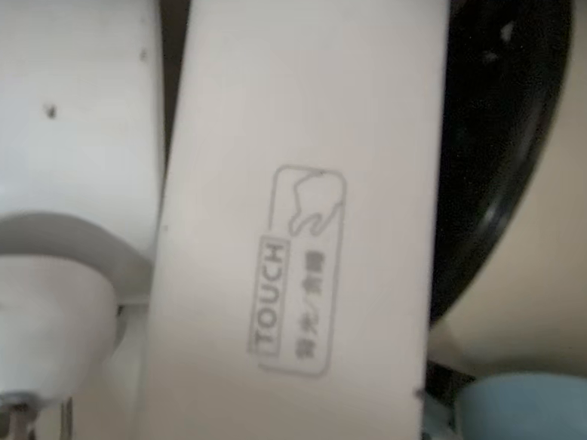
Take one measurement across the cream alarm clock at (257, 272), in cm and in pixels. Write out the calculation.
True span ≈ 4.4 cm
Opposite edges: (154, 265), (428, 285)
Span in pixels = √((428 - 154)² + (285 - 265)²) = 275 px
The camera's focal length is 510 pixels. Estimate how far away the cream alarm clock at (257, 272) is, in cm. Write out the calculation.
Distance = focal length × true span / span in pixels = 510 × 4.4 / 275 = 8.2 cm
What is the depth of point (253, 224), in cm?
8.3
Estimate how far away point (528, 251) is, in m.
0.079
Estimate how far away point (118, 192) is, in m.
0.087
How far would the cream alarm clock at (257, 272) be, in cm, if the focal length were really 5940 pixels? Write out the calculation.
Distance = focal length × true span / span in pixels = 5940 × 4.4 / 275 = 95.0 cm
